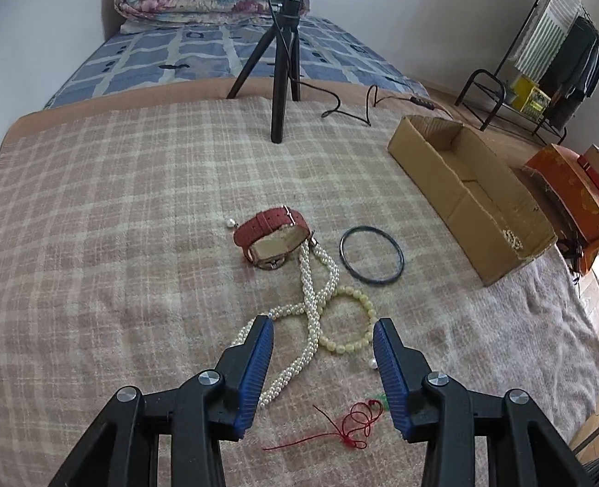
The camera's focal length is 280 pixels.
Give the pixel coordinates of any blanket.
Answer: (90, 238)
Is distance camera to the point at (553, 176) smaller than 200 centimetres?
Answer: yes
